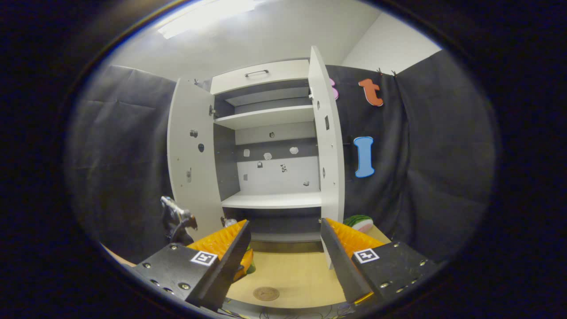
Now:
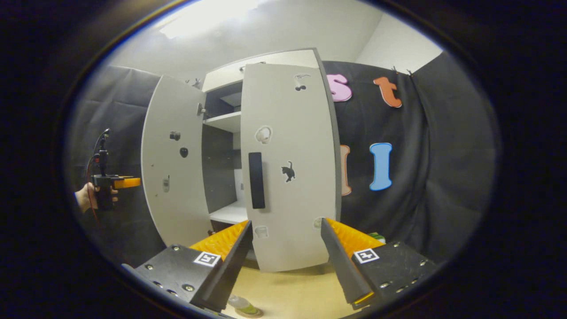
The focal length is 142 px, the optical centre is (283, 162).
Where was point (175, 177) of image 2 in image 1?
[195, 170]
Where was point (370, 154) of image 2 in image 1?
[354, 146]
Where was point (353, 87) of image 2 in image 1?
[339, 88]
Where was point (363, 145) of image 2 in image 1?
[347, 138]
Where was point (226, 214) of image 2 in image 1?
[234, 201]
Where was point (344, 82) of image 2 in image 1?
[332, 85]
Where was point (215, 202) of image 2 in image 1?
[225, 191]
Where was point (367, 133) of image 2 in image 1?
[351, 128]
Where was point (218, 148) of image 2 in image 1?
[224, 144]
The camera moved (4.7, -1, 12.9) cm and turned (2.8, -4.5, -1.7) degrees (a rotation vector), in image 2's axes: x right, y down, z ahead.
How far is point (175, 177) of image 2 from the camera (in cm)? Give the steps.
Same point in image 1: (195, 170)
Lens distortion: too large to triangulate
Estimated depth ≈ 34.6 cm
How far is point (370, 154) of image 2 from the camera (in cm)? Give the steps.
Same point in image 1: (354, 146)
Lens distortion: too large to triangulate
Estimated depth ≈ 71.0 cm
